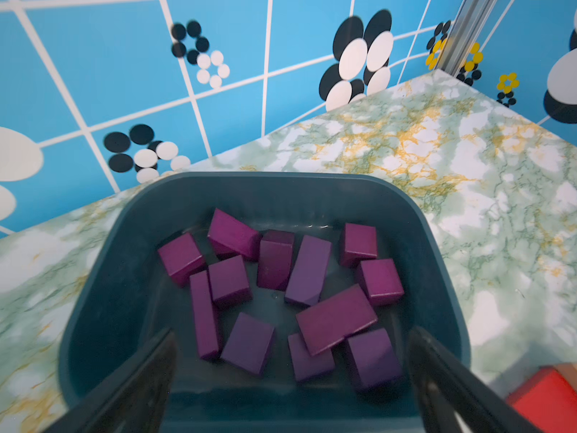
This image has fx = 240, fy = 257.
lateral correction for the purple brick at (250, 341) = left
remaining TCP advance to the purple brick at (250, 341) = 5.0 centimeters
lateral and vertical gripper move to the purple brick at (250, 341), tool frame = 2.6 centimeters to the left, then 7.3 centimeters down
